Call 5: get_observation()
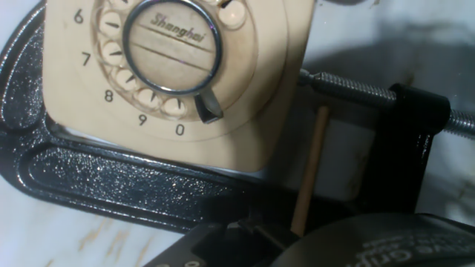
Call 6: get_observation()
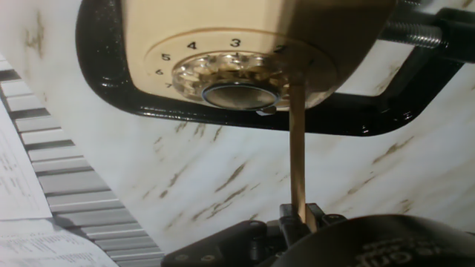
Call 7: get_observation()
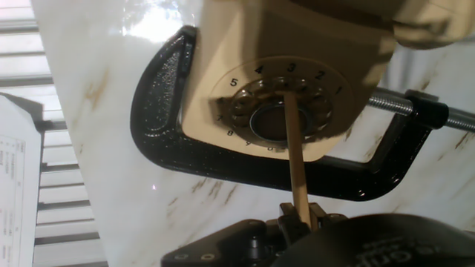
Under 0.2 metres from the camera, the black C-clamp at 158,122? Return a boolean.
False
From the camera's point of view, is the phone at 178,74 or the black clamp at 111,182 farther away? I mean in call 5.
The black clamp is further away.
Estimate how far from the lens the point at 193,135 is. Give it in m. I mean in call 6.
0.346 metres or so.
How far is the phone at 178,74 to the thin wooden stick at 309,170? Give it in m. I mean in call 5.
The distance is about 0.124 metres.
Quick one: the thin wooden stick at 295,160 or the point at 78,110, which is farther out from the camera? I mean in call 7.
The point at 78,110 is deeper.
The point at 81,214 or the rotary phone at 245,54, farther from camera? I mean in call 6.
The point at 81,214.
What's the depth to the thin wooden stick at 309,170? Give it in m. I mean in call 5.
Around 0.240 metres.
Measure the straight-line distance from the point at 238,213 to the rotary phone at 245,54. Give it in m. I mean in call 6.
About 0.352 metres apart.
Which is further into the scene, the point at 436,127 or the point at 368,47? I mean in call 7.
It would be the point at 436,127.
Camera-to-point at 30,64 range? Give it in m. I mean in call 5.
Roughly 0.213 metres from the viewpoint.
